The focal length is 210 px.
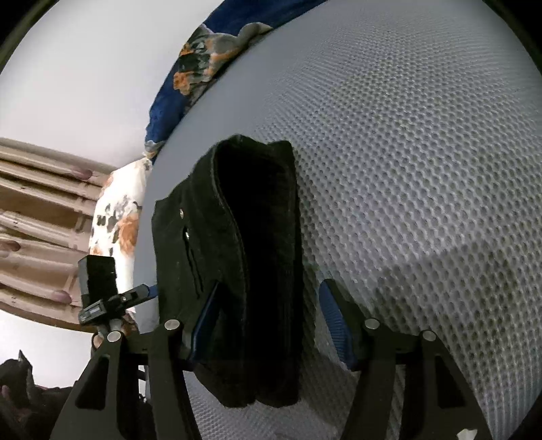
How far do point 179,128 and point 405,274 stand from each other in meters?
0.639

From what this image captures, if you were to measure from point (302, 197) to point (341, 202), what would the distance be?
0.032 m

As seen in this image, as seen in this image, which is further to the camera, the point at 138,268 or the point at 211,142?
the point at 138,268

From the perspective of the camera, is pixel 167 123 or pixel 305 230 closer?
pixel 305 230

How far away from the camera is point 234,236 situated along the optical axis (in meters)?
0.108

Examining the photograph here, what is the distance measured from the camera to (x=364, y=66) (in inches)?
4.76

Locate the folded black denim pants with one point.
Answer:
(251, 244)

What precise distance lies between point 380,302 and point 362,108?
0.128 meters

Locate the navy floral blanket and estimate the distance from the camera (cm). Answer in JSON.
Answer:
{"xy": [200, 68], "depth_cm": 35.3}

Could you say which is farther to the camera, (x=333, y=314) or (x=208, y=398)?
(x=208, y=398)

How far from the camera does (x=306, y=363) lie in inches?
4.44

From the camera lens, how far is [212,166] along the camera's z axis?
11.1cm

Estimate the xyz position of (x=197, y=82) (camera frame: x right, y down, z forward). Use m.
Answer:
(-0.178, -0.358, 0.394)

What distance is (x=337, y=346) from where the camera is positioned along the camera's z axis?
0.075 m

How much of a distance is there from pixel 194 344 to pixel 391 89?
0.610ft

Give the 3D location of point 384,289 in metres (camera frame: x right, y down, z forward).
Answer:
(0.059, 0.031, 0.093)

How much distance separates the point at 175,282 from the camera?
20.3cm

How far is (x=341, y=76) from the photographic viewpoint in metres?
0.136

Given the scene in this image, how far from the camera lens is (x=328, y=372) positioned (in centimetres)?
10.0
